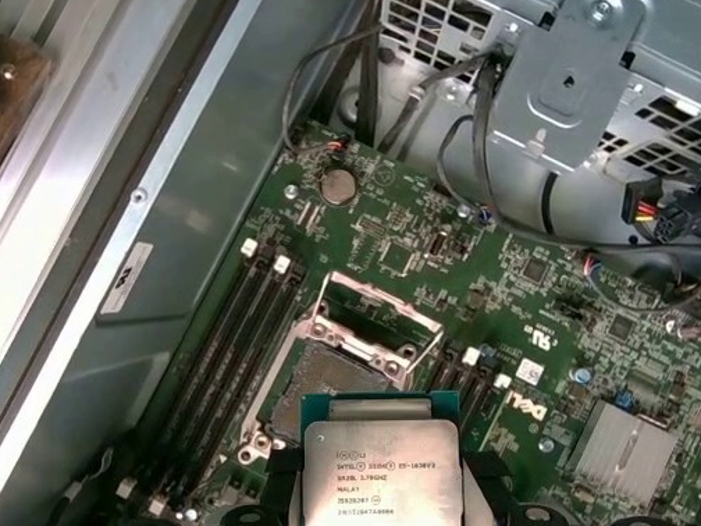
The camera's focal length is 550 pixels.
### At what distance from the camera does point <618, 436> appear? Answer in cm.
30 centimetres

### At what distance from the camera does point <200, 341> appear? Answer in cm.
32 centimetres

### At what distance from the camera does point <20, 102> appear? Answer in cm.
34 centimetres

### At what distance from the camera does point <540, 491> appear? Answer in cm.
31 centimetres

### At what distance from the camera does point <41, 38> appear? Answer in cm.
35 centimetres

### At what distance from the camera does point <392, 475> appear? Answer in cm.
14 centimetres

